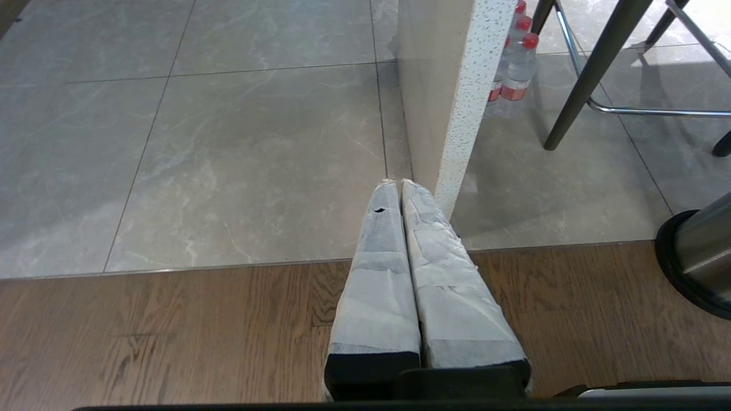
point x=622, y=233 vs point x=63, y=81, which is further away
point x=63, y=81
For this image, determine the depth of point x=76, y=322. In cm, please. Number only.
72.8
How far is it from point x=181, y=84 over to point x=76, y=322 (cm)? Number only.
68.8
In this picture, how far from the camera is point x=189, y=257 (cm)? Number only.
79.0
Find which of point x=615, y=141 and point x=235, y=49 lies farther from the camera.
point x=235, y=49
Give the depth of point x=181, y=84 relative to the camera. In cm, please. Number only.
107.8
